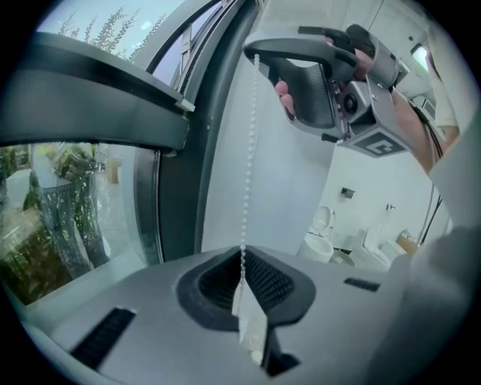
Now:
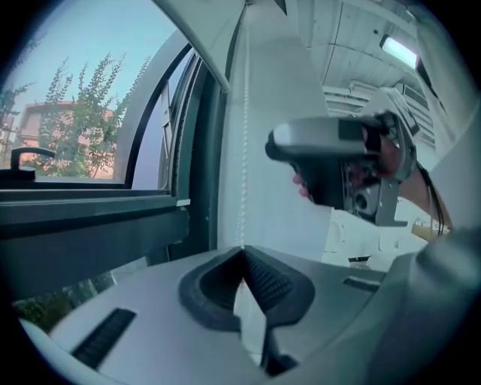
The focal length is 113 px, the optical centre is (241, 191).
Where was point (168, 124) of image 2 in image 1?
[187, 51]
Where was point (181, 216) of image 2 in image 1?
[182, 122]
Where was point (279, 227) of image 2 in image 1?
[282, 148]
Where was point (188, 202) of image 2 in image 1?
[192, 108]
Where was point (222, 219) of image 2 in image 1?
[222, 137]
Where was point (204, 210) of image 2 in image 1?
[205, 123]
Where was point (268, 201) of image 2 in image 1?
[273, 120]
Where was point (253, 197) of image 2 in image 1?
[259, 116]
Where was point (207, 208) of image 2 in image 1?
[210, 117]
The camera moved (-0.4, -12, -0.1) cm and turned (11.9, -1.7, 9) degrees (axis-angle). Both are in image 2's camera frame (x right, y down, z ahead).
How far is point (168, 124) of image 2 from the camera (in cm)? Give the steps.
Same point in image 1: (187, 51)
Lens distortion: too large to triangulate
Estimated depth ≈ 21.6 cm
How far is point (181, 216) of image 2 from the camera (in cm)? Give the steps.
Same point in image 1: (182, 122)
Lens distortion: too large to triangulate
Estimated depth ≈ 21.0 cm
